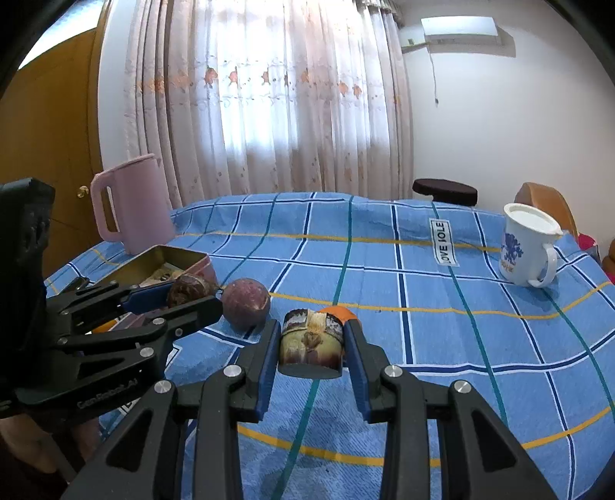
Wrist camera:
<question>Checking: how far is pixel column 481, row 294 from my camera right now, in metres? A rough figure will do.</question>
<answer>0.24 metres</answer>
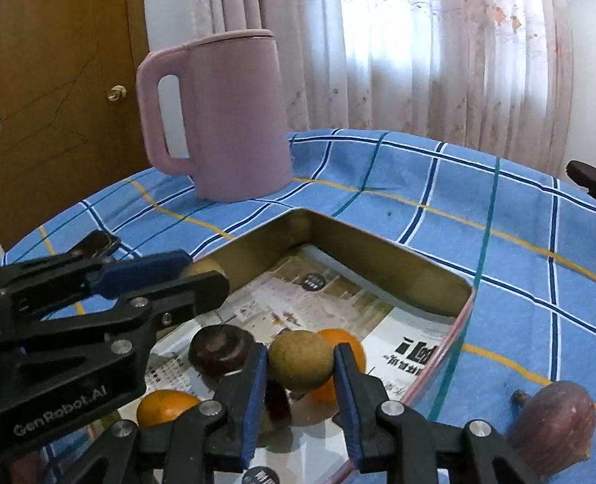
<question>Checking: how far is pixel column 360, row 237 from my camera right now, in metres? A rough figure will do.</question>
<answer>0.20 metres</answer>
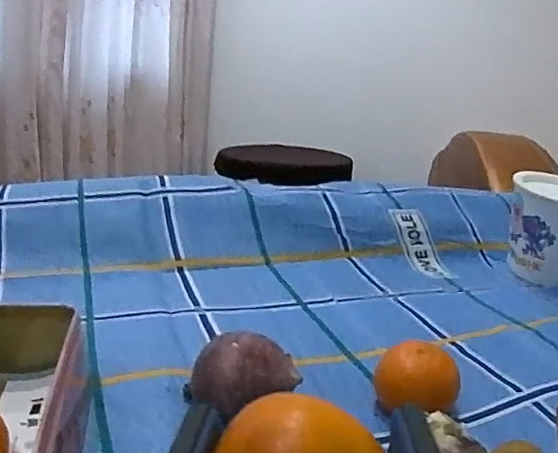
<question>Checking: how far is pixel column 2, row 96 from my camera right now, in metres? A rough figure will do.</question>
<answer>1.28 metres</answer>
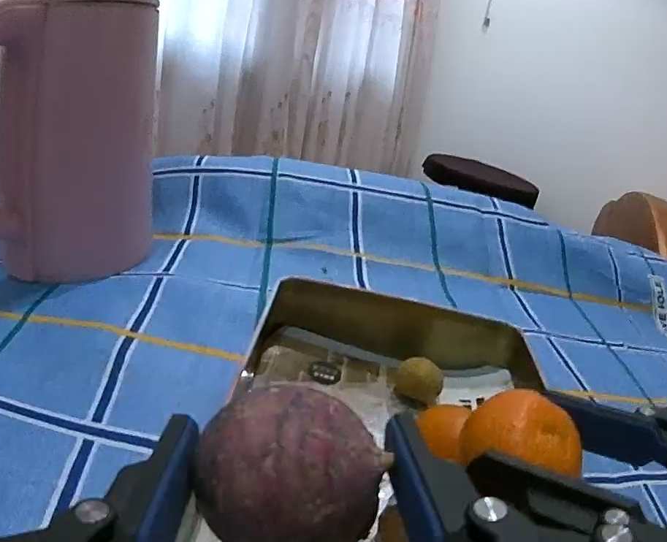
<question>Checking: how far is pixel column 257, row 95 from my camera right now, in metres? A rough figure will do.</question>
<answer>1.34 metres</answer>
